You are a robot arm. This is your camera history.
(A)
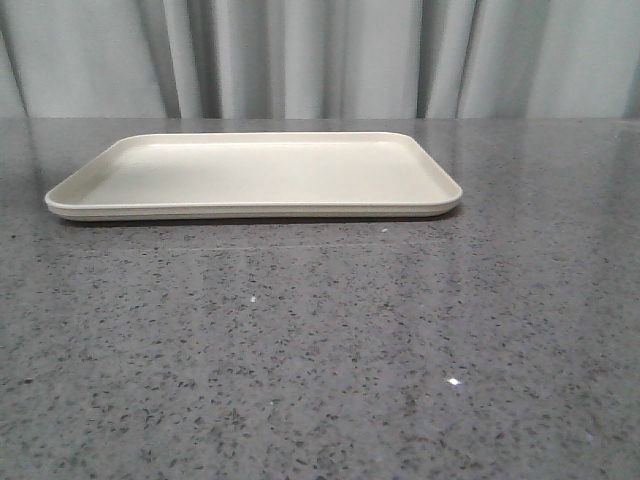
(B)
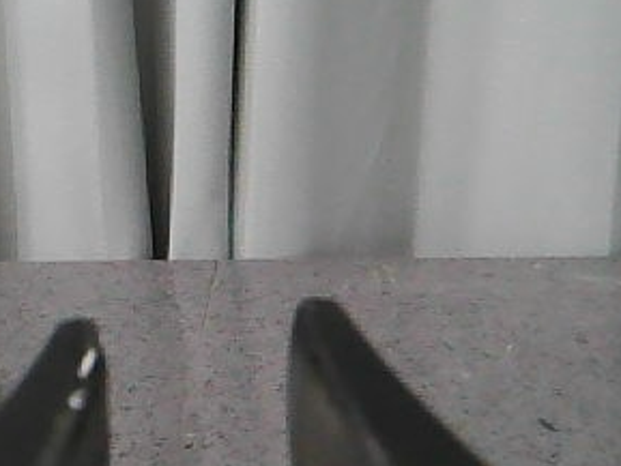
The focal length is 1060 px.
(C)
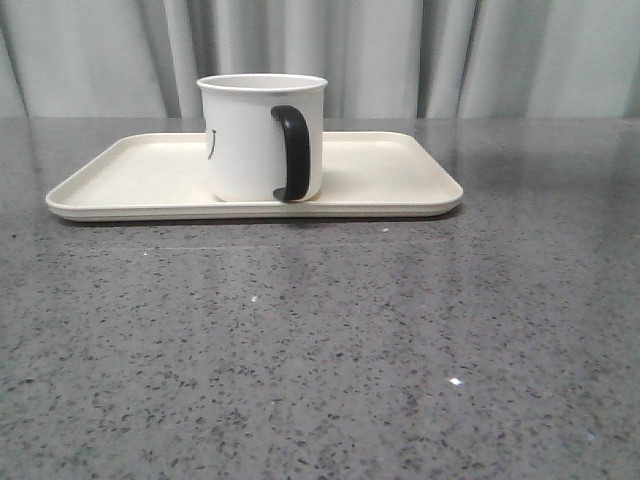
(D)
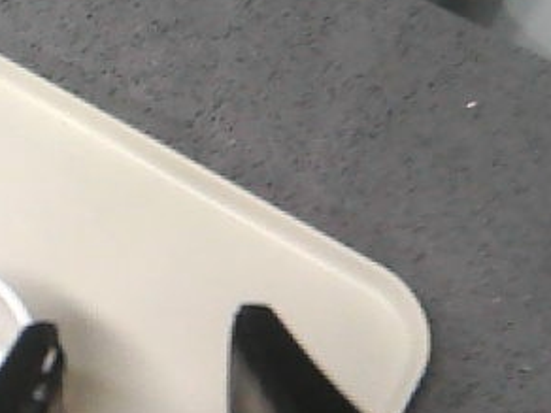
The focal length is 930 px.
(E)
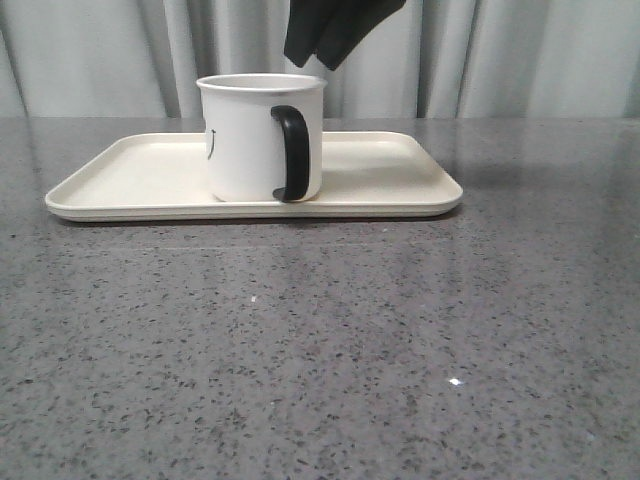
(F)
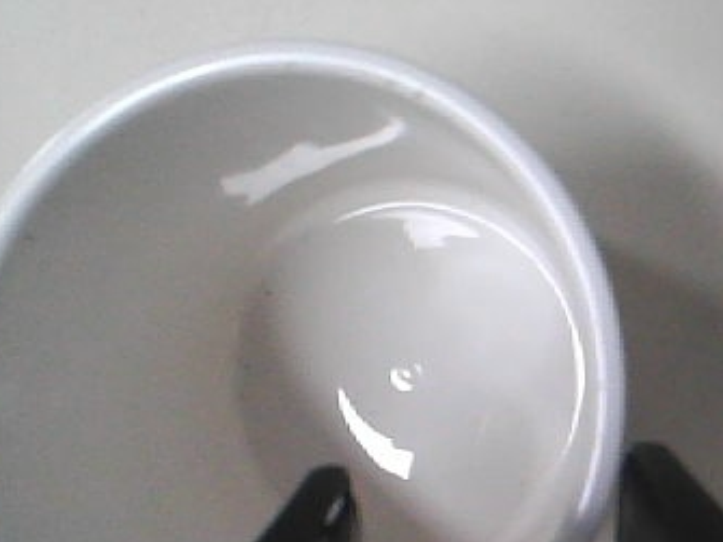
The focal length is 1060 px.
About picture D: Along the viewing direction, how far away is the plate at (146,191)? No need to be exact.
Looks like 440 mm.
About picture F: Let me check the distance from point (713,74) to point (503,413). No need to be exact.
That's roughly 84 mm.
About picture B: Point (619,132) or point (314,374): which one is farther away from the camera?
Point (619,132), it's more distant.
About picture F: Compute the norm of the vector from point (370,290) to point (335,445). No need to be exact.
They're about 34 mm apart.
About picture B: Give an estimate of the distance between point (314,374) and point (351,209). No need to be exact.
About 614 mm.
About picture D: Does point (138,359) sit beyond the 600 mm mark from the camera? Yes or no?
No
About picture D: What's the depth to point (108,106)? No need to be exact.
It's about 463 mm away.
